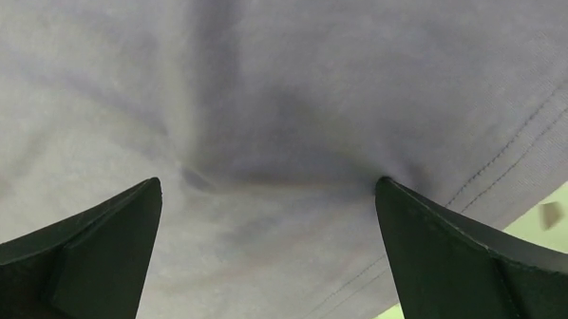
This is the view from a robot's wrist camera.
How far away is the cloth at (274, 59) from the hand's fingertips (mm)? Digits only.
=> 50
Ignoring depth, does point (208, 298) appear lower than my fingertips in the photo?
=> yes
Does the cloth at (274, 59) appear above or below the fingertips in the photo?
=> above
